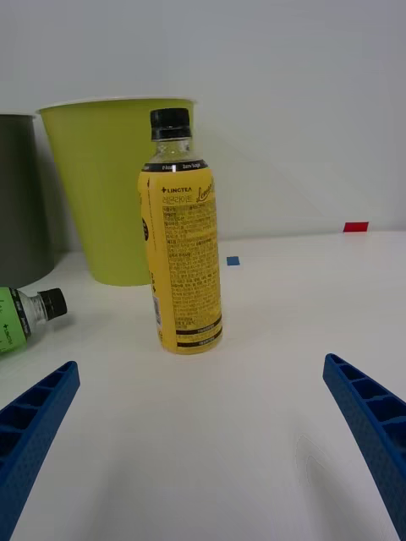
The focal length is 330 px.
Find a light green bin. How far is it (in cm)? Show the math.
Location: (99, 158)
Edge pixels: (116, 98), (120, 285)
Size in pixels = √((120 − 116)² + (285 − 98)²) = 187 px
True size ≈ 23.0 cm
Depth = focal length × true size ÷ size in pixels = 330 × 23.0 ÷ 187 = 40.6 cm
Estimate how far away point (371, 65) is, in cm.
50.7
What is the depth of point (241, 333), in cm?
33.5
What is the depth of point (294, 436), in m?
0.219
